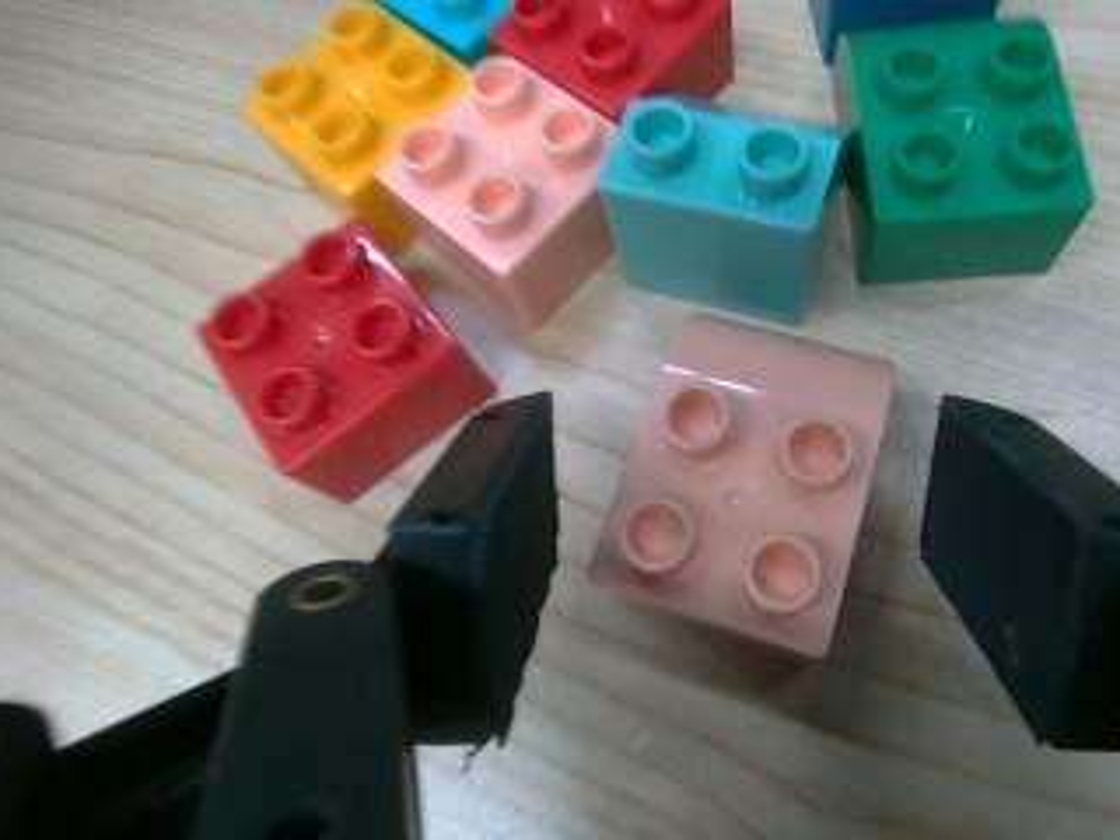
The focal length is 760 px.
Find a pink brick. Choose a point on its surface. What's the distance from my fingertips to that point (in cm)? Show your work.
Where the fingertips would meet: pixel (727, 463), depth ≈ 11.2 cm
Pink brick: pixel (743, 481), depth ≈ 9.1 cm
Forward = object depth - fingertip depth = 9.1 - 11.2 = -2.1 cm
Right of the fingertips ≈ 0.0 cm
Down from the fingertips ≈ 0.1 cm
Straight-line distance = √(forward² + right² + down²) = √((-2.1)² + 0.0² + 0.1²) = 2.1 cm
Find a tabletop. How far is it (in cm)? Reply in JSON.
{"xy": [85, 456], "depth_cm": 13.4}
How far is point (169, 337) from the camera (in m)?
0.14
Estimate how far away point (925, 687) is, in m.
0.11
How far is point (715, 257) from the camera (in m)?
0.12
